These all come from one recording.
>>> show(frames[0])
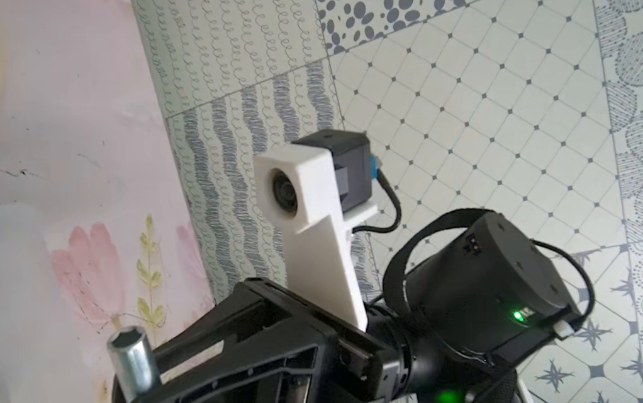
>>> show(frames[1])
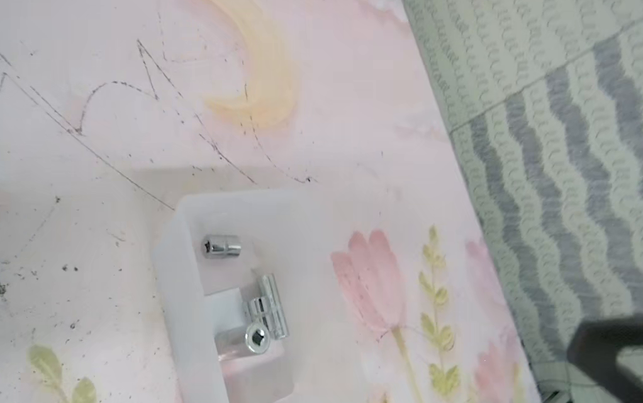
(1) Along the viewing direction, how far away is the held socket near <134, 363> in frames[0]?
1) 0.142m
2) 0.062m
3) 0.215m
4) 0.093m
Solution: 1) 0.142m
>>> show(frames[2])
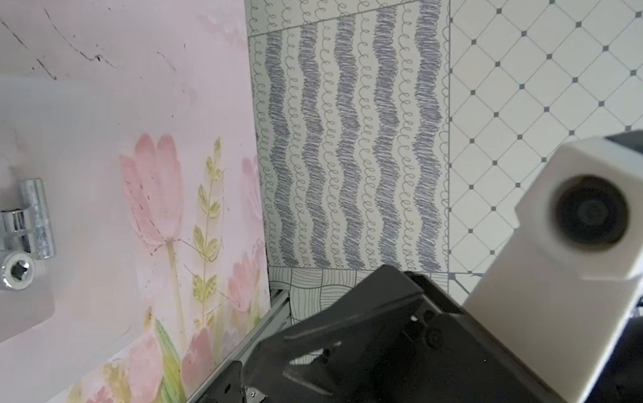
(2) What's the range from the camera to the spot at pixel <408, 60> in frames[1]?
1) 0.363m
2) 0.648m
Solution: 2) 0.648m
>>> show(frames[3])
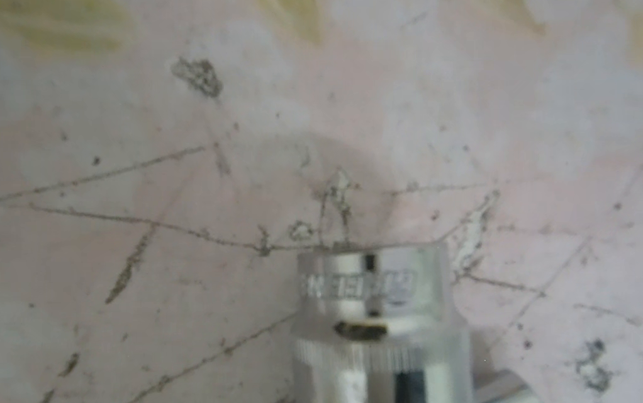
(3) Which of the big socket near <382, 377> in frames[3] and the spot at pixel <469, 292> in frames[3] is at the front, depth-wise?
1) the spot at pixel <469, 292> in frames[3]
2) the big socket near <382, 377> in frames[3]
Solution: 2) the big socket near <382, 377> in frames[3]
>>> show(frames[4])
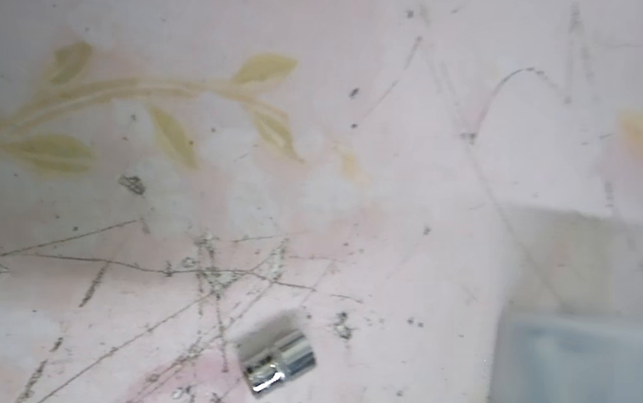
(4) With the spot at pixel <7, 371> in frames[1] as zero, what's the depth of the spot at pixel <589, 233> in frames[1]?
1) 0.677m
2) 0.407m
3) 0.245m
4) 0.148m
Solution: 2) 0.407m
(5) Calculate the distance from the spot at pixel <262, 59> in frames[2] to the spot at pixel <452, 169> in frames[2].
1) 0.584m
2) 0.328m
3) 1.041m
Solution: 2) 0.328m
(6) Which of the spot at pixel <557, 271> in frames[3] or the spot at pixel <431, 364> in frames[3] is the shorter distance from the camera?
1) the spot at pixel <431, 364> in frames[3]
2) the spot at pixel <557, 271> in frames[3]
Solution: 1) the spot at pixel <431, 364> in frames[3]
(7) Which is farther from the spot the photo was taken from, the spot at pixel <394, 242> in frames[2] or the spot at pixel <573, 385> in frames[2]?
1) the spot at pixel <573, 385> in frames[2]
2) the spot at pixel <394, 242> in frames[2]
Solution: 2) the spot at pixel <394, 242> in frames[2]
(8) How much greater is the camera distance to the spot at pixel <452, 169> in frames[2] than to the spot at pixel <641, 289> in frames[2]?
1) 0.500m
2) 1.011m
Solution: 1) 0.500m
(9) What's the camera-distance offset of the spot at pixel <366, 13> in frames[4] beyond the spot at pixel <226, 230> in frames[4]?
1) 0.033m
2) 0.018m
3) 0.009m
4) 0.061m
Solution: 1) 0.033m
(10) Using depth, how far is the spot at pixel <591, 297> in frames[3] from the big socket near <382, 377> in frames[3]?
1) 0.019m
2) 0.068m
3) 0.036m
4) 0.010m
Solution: 2) 0.068m
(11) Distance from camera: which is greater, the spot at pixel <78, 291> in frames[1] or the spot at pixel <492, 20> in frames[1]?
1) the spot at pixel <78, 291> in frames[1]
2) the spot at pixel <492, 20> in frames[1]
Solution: 2) the spot at pixel <492, 20> in frames[1]
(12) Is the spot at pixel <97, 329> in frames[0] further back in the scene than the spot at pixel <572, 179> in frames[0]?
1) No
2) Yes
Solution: 1) No
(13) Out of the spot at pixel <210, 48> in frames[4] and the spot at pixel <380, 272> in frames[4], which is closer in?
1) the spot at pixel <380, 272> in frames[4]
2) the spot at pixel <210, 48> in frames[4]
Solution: 2) the spot at pixel <210, 48> in frames[4]
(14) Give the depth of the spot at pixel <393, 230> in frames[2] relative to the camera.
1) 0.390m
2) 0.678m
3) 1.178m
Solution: 2) 0.678m
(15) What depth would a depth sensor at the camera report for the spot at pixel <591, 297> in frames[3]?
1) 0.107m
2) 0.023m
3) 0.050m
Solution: 1) 0.107m
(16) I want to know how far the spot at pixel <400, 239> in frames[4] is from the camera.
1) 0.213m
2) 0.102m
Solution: 1) 0.213m
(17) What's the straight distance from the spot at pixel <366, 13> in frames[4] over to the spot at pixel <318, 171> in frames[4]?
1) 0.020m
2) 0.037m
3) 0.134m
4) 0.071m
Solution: 4) 0.071m
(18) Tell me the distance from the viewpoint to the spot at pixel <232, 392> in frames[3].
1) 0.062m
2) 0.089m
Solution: 2) 0.089m
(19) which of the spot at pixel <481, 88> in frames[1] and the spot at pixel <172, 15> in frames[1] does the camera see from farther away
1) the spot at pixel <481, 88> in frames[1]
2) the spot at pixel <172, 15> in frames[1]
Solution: 1) the spot at pixel <481, 88> in frames[1]
